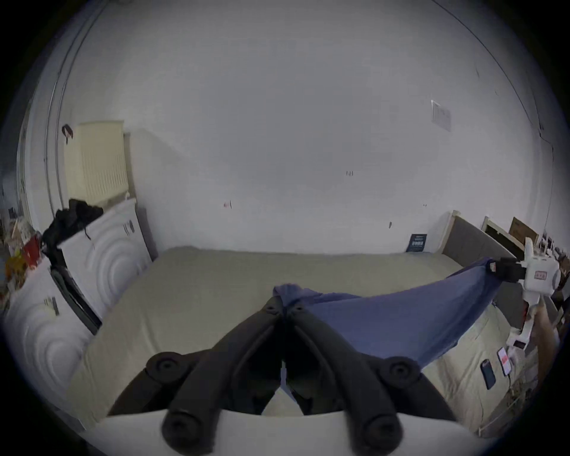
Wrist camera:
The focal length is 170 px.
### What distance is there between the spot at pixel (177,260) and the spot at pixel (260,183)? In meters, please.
About 0.634 meters.

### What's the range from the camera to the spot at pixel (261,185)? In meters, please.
About 0.834 meters.

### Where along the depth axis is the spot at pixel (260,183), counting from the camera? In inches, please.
I'd say 32.7 inches.

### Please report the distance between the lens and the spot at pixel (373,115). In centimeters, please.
I'd estimate 66.2 centimeters.

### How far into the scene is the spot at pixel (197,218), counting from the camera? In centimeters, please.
It's 91.0 centimeters away.

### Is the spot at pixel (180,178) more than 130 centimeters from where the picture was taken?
no

